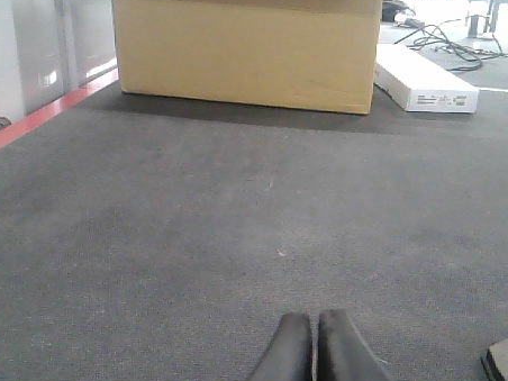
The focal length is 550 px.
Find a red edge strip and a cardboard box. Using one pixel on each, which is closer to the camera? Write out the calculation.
Red edge strip: pixel (101, 82), depth ≈ 111.1 cm
Cardboard box: pixel (269, 35), depth ≈ 95.4 cm
Comparison: 95.4 < 111.1
Closer to the camera: cardboard box
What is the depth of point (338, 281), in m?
0.471
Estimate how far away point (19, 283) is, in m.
0.436
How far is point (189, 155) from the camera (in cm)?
74.3
